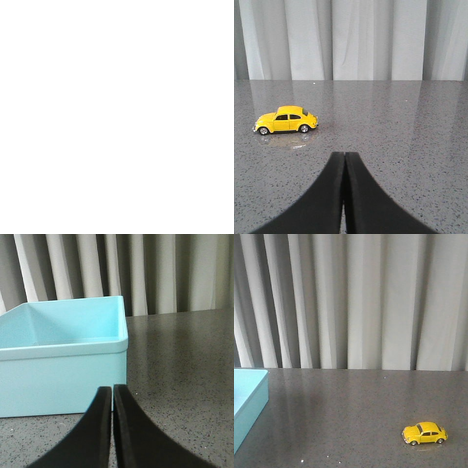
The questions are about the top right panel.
The distance from the camera to the yellow beetle seen at 286,120 comes out to 411 mm.
Along the camera's viewing axis, point 380,131 is 430 mm out.
The range from the camera to point 403,64 is 728 mm.
distance from the yellow beetle seen at 286,120 to point 380,131 is roughly 166 mm
Of point 402,164 and point 283,77, the one in front from the camera's view is point 402,164.
The distance from the camera to point 268,33 comes out to 710 mm.
Checking point 314,57 against point 406,160, the one with less depth is point 406,160.
